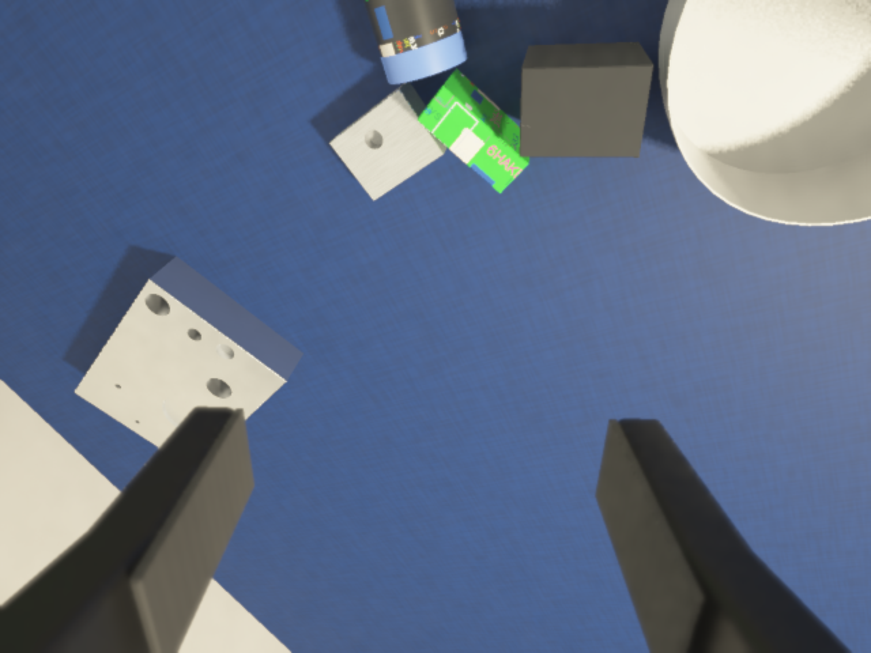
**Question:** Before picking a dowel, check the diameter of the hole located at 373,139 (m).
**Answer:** 0.013

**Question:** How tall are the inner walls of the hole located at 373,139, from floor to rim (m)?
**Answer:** 0.010

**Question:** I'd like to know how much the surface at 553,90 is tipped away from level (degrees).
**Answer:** 0

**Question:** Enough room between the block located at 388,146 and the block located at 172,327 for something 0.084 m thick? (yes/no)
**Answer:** yes

